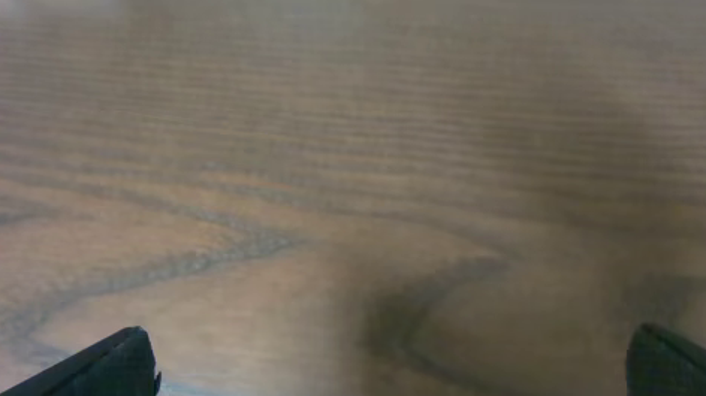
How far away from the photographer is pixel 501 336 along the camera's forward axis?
17.4cm

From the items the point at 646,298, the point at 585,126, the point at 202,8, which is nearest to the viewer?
the point at 646,298

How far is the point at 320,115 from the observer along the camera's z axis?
22.1 centimetres

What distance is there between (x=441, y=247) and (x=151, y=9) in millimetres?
195

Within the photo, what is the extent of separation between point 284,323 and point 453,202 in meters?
0.081

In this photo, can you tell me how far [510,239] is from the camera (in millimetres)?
189

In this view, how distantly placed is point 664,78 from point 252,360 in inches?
8.62

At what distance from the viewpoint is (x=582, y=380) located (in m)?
0.165

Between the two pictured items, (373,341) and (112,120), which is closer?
(373,341)

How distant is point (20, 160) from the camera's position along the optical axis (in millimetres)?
221

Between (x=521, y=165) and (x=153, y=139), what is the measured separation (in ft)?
0.532

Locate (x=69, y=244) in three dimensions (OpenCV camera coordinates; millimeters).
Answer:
(-114, 19, 202)

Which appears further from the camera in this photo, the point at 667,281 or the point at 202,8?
the point at 202,8

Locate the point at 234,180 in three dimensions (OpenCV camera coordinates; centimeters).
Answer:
(-5.0, -0.8, 20.9)

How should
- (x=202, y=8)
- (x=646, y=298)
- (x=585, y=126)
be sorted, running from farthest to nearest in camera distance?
(x=202, y=8) > (x=585, y=126) > (x=646, y=298)

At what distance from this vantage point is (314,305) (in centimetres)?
18.4

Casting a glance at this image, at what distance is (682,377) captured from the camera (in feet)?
0.248

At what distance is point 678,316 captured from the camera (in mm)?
172

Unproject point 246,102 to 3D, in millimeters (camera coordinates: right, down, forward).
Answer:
(-49, -44, 227)

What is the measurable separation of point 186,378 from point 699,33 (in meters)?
0.277

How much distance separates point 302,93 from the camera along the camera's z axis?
227mm

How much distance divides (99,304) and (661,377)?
0.608ft

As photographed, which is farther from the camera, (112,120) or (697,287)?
(112,120)
